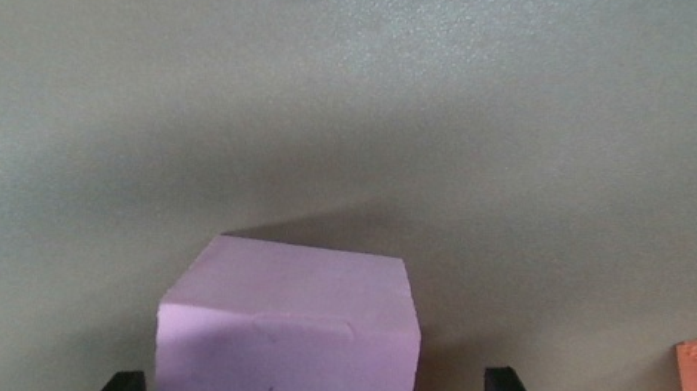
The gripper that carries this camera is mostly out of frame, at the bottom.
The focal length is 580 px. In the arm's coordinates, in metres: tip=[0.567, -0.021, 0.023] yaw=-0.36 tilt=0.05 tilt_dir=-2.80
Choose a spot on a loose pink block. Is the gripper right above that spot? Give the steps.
Loose pink block: pixel (285, 384)
Spot straight below the gripper: (316, 378)
Gap right in the picture ≈ -0.005 m
Gap up in the picture ≈ 0.013 m
Picture right, in the arm's axes = (cos(yaw), sin(yaw)) = (cos(-0.36), sin(-0.36)) = (0.936, -0.352)
Picture up, in the arm's axes = (-sin(yaw), cos(yaw)) = (0.352, 0.936)
Move = gap right × picture right + gap up × picture up = -0.005 × (0.936, -0.352) + 0.013 × (0.352, 0.936) = (0.000, 0.014) m
Target = tip + move = (0.567, -0.021) + (0.000, 0.014) = (0.567, -0.007) m
Length of the move = √(0.000² + 0.014²) = 0.014 m
Lined up (within 0.02 m)? 0.014 < 0.02, so yes
